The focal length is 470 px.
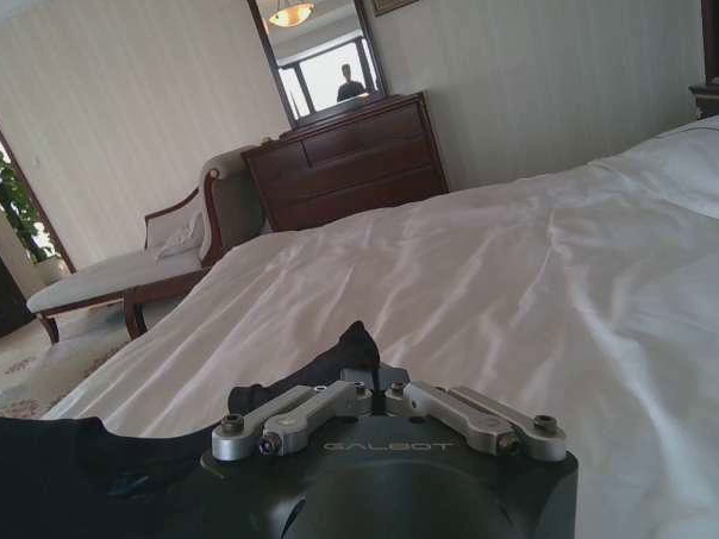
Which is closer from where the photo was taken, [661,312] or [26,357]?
[661,312]

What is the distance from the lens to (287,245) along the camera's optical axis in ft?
4.377

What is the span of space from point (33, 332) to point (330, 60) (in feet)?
10.959

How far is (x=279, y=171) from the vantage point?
288.6 centimetres

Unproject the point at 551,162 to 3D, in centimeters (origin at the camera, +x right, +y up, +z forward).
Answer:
(125.2, 69.8, 305.2)

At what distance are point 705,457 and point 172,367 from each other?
0.708 metres

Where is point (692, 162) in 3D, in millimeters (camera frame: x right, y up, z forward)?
(600, 193, 847)

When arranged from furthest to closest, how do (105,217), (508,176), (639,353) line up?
(105,217)
(508,176)
(639,353)

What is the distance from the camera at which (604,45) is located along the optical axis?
9.030ft

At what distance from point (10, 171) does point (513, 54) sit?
442.0 centimetres

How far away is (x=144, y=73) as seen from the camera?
3.267 meters

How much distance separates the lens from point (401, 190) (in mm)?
2796

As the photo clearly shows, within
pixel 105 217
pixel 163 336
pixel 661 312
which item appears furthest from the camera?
pixel 105 217

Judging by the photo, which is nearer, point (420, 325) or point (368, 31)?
point (420, 325)

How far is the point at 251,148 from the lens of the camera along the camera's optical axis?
2.903 m

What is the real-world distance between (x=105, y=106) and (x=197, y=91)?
0.759 m

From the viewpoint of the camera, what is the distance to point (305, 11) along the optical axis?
2917 millimetres

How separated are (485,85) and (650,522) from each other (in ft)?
9.885

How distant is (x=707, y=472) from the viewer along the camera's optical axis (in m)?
0.330

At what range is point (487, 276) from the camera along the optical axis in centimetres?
75.3

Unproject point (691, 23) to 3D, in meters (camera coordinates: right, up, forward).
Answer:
(1.856, 1.382, 2.634)

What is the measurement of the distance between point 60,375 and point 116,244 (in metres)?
1.395

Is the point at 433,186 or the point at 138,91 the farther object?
the point at 138,91
